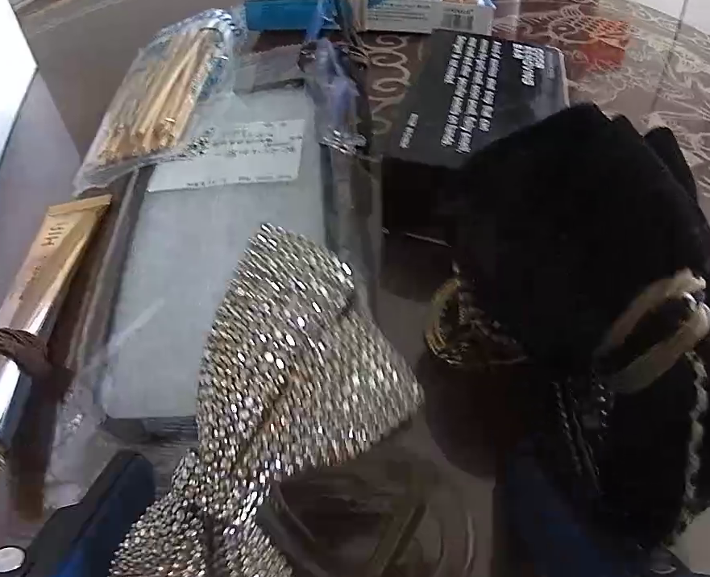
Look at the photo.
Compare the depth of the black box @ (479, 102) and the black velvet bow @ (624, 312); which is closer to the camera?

The black velvet bow.

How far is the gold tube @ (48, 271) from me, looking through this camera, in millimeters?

159 millimeters.

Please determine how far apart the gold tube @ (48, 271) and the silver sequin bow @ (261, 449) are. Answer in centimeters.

12.4 centimeters.

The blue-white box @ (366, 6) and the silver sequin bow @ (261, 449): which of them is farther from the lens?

The blue-white box.

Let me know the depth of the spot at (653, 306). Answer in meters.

0.075 meters.

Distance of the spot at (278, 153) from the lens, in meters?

0.184 meters.

